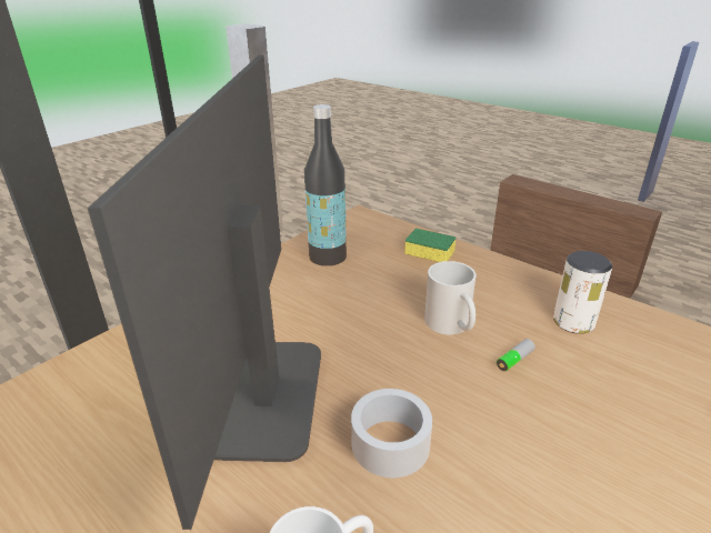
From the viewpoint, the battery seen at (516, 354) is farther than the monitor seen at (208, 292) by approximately 27.0 centimeters.
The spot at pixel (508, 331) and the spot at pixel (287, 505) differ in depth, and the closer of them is the spot at pixel (287, 505).
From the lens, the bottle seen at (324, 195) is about 96.0 centimeters away.
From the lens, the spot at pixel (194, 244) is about 46.9 centimeters away.
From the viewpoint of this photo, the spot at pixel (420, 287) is 97.2 centimeters away.
